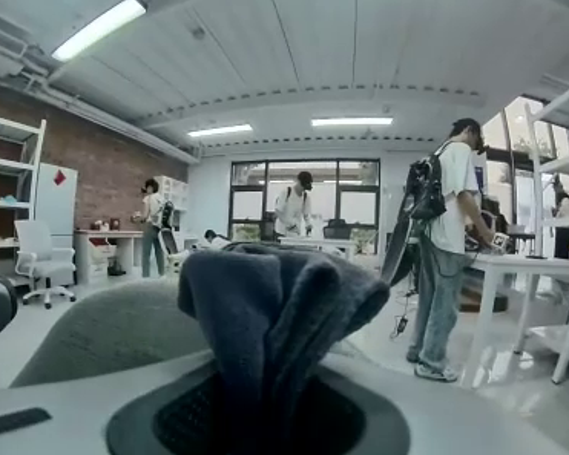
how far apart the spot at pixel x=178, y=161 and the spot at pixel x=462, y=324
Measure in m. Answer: 5.972 meters
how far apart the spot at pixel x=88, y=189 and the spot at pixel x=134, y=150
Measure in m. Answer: 1.253 meters
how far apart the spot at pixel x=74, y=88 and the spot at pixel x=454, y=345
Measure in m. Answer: 5.583 meters
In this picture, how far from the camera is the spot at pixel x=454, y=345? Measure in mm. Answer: 1663 millimeters
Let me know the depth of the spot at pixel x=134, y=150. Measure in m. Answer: 3.790 meters
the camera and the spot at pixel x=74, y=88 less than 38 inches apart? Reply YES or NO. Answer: NO
